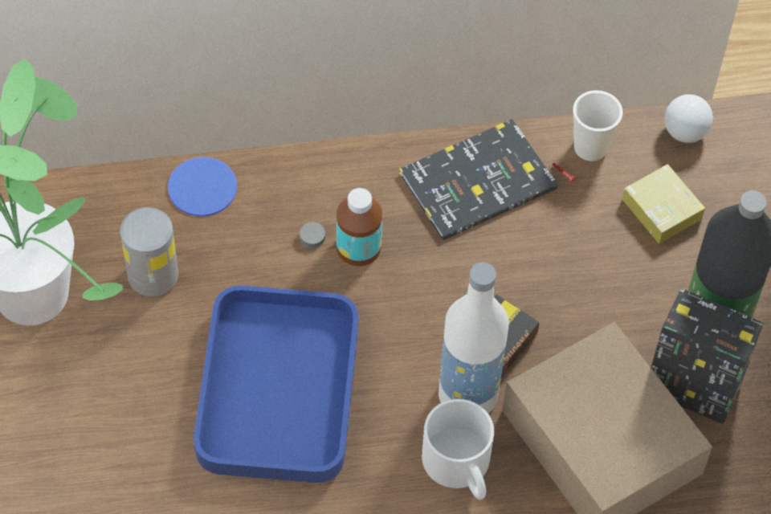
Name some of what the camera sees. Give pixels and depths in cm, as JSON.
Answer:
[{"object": "mug", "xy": [458, 445], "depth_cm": 258.3}, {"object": "ball", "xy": [688, 118], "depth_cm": 278.3}]

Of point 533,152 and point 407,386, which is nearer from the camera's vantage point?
point 407,386

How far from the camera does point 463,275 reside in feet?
8.913

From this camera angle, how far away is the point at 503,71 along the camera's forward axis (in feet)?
10.904

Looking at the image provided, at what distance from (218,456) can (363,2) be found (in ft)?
2.810

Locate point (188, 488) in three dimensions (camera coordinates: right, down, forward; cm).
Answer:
(-24.5, 28.7, 254.9)

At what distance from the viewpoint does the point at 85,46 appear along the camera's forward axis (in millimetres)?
3109

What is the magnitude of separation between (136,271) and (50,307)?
119 millimetres

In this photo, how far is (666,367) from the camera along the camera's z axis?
2.562 metres

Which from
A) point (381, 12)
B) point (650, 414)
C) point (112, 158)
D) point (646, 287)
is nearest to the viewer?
point (650, 414)

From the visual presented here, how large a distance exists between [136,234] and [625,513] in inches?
27.65

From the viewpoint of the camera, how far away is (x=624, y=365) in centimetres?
256.1

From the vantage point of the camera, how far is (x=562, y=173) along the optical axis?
2.798 metres

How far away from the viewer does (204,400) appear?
2.576 meters

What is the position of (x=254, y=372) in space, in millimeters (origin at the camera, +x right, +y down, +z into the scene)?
(-168, 148, 2632)

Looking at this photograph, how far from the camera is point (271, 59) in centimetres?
320.6

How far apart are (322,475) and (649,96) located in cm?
117.5

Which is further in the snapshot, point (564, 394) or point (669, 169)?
point (669, 169)
